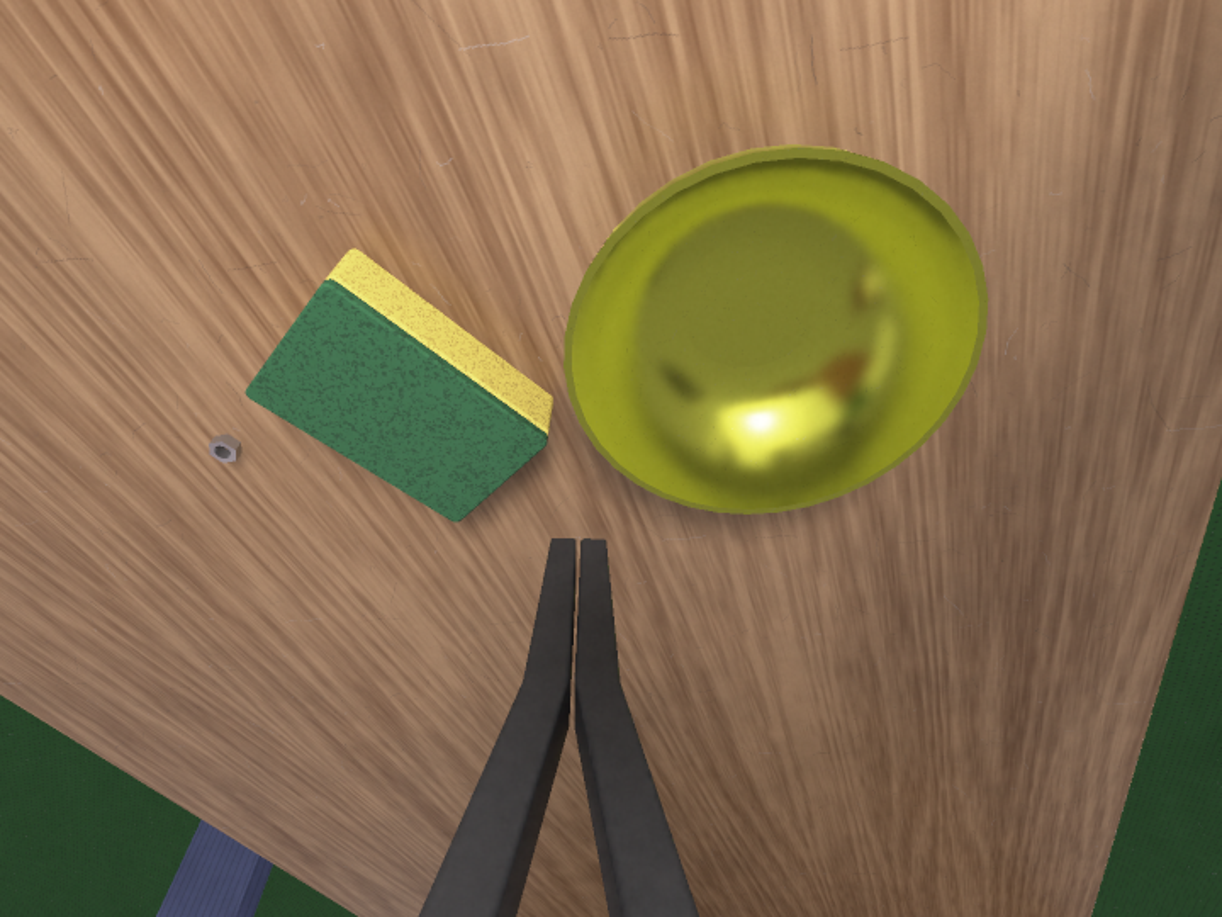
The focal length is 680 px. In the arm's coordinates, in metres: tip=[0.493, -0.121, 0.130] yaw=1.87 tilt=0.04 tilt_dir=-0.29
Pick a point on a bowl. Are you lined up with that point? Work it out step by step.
Bowl: at (774, 330)
Going straight down, the gripper lands at: (603, 245)
Gap right in the picture ~ 0.076 m
Gap up in the picture ~ -0.054 m
Picture right, in the arm's axes = (cos(yaw), sin(yaw)) = (cos(1.87), sin(1.87)) = (-0.295, 0.956)
Picture up, in the arm's axes = (-sin(yaw), cos(yaw)) = (-0.956, -0.295)
Move = gap right * picture right + gap up * picture up = 0.076 * (-0.295, 0.956) + (-0.054) * (-0.956, -0.295) = (0.029, 0.089) m
Target = tip + move = (0.493, -0.121) + (0.029, 0.089) = (0.522, -0.032) m
Distance to move = sqrt(0.029**2 + 0.089**2) = 0.094 m
Lined up (within 0.02 m)? 0.094 >= 0.02, so no
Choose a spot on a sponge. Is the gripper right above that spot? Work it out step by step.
Sponge: at (403, 391)
Going straight down, the gripper lands at: (603, 245)
Gap right in the picture ~ -0.082 m
Gap up in the picture ~ -0.073 m
Picture right, in the arm's axes = (cos(yaw), sin(yaw)) = (cos(1.87), sin(1.87)) = (-0.295, 0.956)
Picture up, in the arm's axes = (-sin(yaw), cos(yaw)) = (-0.956, -0.295)
Move = gap right * picture right + gap up * picture up = -0.082 * (-0.295, 0.956) + (-0.073) * (-0.956, -0.295) = (0.094, -0.057) m
Target = tip + move = (0.493, -0.121) + (0.094, -0.057) = (0.587, -0.178) m
Distance to move = sqrt(0.094**2 + (-0.057)**2) = 0.110 m
Lined up (within 0.02 m)? 0.110 >= 0.02, so no
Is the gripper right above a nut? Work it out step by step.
Nut: at (219, 449)
Going straight down, the gripper lands at: (603, 245)
Gap right in the picture ~ -0.195 m
Gap up in the picture ~ -0.138 m
Picture right, in the arm's axes = (cos(yaw), sin(yaw)) = (cos(1.87), sin(1.87)) = (-0.295, 0.956)
Picture up, in the arm's axes = (-sin(yaw), cos(yaw)) = (-0.956, -0.295)
Move = gap right * picture right + gap up * picture up = -0.195 * (-0.295, 0.956) + (-0.138) * (-0.956, -0.295) = (0.189, -0.146) m
Target = tip + move = (0.493, -0.121) + (0.189, -0.146) = (0.682, -0.267) m
Distance to move = sqrt(0.189**2 + (-0.146)**2) = 0.239 m
Lined up (within 0.02 m)? 0.239 >= 0.02, so no
